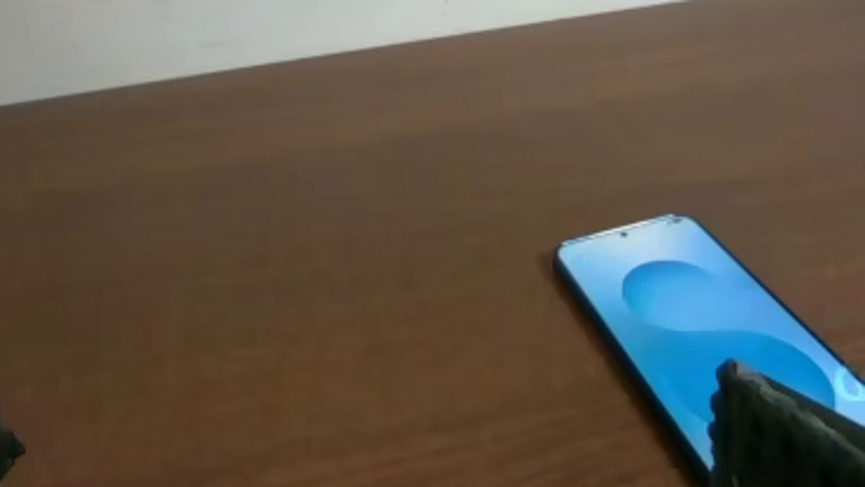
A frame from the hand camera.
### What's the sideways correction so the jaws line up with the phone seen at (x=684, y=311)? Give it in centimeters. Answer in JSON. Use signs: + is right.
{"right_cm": 14.0}

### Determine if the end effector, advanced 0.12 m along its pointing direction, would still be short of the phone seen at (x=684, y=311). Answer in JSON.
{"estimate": true}

